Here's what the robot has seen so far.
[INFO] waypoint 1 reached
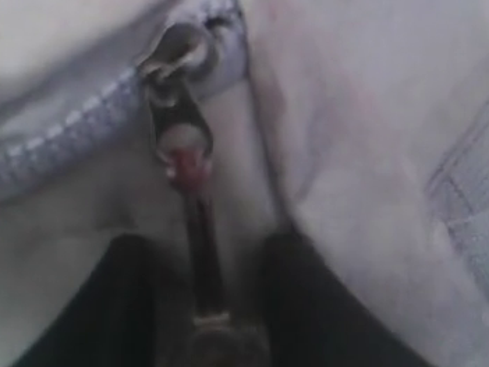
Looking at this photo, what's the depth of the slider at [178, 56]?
approx. 11 cm
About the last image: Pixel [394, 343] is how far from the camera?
approx. 9 cm
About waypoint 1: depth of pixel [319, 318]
approx. 9 cm
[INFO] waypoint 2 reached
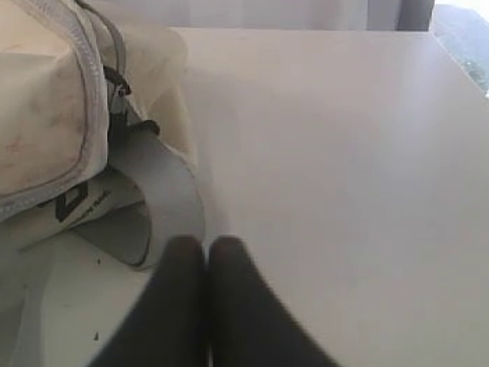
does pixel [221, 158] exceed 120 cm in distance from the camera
no
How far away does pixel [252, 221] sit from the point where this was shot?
approx. 45 cm
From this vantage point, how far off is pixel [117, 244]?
approx. 41 cm
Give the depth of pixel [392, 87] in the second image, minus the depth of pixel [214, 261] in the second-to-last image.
53 cm
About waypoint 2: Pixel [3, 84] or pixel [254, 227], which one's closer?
pixel [3, 84]
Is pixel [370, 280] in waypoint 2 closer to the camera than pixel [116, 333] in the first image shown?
no
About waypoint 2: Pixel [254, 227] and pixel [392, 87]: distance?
approx. 27 cm
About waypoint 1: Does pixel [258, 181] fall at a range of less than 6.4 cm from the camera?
no
